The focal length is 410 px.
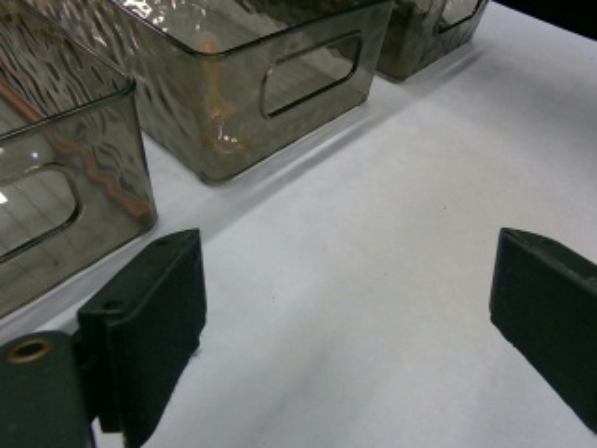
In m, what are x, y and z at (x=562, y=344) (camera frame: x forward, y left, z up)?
(0.075, -0.051, -0.023)

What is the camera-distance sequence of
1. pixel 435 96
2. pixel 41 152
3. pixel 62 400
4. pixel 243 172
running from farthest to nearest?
pixel 435 96, pixel 243 172, pixel 41 152, pixel 62 400

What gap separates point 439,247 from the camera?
0.709ft

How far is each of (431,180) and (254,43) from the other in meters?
0.137

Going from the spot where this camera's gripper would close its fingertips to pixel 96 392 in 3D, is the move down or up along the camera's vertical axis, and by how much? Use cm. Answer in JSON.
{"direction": "down", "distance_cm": 2.0}

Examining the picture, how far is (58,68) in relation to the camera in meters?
0.193

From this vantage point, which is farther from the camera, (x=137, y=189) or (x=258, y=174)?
(x=258, y=174)

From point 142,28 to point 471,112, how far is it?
0.243m

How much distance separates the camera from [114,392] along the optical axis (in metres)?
0.067

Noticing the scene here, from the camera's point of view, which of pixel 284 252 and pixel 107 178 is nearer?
pixel 107 178

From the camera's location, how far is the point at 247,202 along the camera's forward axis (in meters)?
0.223

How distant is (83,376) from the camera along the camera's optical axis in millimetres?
64

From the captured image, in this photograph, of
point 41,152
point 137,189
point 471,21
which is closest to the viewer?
point 41,152

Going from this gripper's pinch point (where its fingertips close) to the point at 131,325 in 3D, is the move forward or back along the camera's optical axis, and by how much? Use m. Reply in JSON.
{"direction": "back", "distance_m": 0.048}

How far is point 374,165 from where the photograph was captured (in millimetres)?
256

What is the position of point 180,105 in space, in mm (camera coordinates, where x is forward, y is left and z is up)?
(200, 57, 58)

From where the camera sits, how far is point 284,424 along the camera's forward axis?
150 mm

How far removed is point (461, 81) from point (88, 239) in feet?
1.044

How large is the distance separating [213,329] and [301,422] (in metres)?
0.052

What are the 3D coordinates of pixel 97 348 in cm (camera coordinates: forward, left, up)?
(6.6, 3.2, -2.0)

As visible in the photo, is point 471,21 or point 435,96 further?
point 471,21

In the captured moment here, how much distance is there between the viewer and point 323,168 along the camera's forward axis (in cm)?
24.9

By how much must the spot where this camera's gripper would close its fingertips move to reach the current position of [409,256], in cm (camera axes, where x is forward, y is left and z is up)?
(9.7, -4.3, -1.0)

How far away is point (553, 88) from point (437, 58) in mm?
112

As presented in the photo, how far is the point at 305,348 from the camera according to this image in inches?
6.72

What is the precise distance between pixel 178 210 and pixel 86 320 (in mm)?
152

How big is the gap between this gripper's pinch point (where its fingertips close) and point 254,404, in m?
0.080
